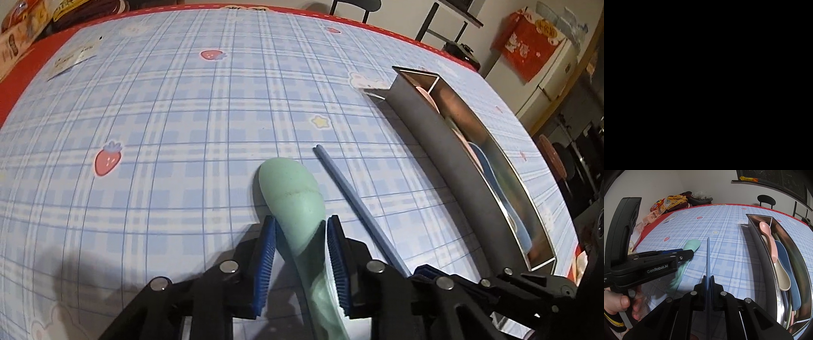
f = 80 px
Q: Relative to the camera, is the spot at x=715, y=211 nearer than the blue chopstick at x=708, y=251?
A: Nope.
Q: depth from camera for the spot at x=666, y=224
Give it in cm.
A: Approximately 36.5 cm.
Q: How far back from the lens is the spot at x=715, y=263? Give it in cm.
A: Estimated at 15.3 cm.
Q: Is the spot at x=768, y=211 nearer to the camera than the spot at x=677, y=215, or the other way round?
A: The spot at x=768, y=211.
